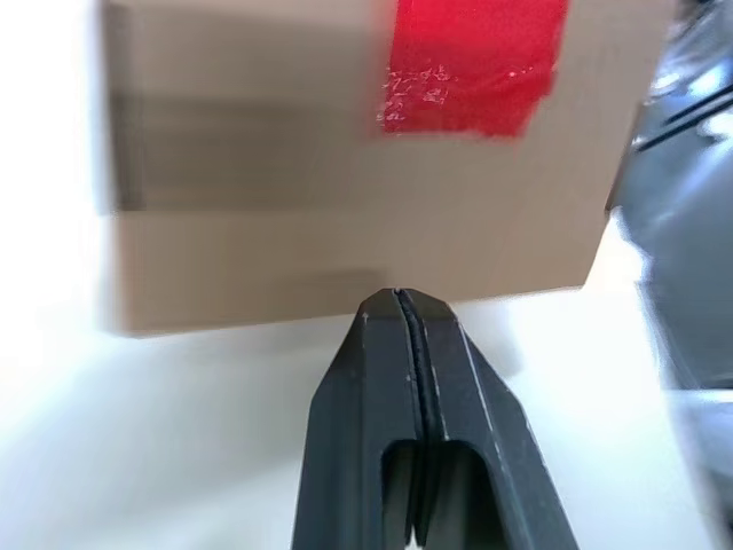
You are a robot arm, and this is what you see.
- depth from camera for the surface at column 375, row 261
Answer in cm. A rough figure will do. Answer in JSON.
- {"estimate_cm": 10}
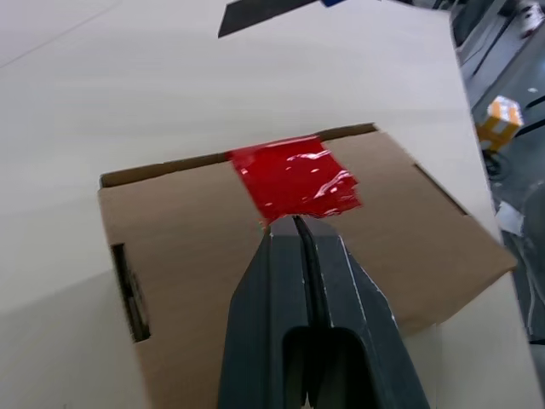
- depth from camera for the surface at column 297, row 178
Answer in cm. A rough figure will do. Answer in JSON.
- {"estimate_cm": 15}
